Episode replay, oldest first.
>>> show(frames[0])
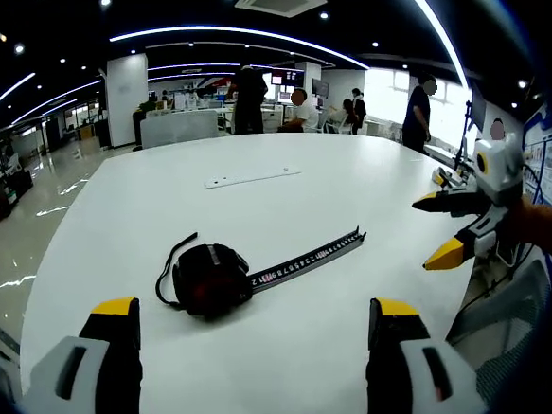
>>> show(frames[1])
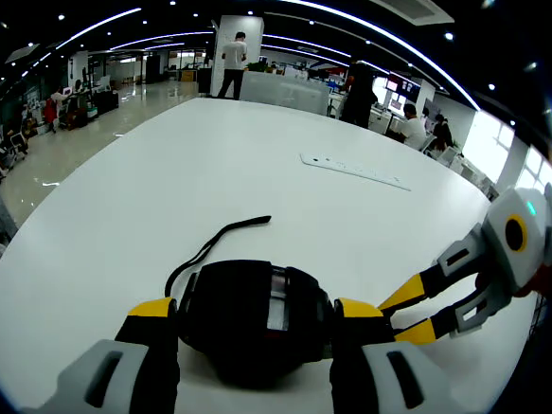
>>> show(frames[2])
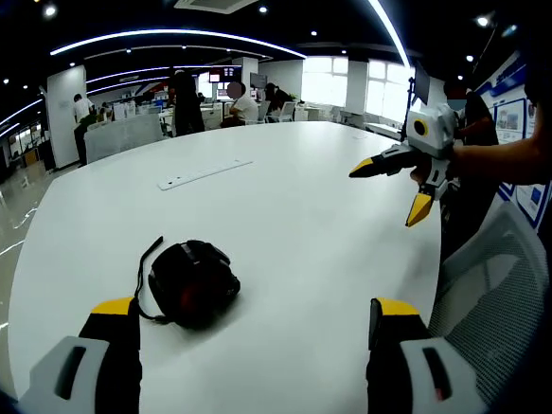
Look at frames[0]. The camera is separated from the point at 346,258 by 33 cm.
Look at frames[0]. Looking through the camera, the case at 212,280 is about 19 cm away.
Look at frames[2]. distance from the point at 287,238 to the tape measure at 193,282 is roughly 20 cm
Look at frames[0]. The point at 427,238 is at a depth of 38 cm.
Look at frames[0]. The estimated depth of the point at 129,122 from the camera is 400 cm.
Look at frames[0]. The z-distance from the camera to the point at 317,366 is 17 cm.
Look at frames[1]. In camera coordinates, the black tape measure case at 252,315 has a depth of 8 cm.
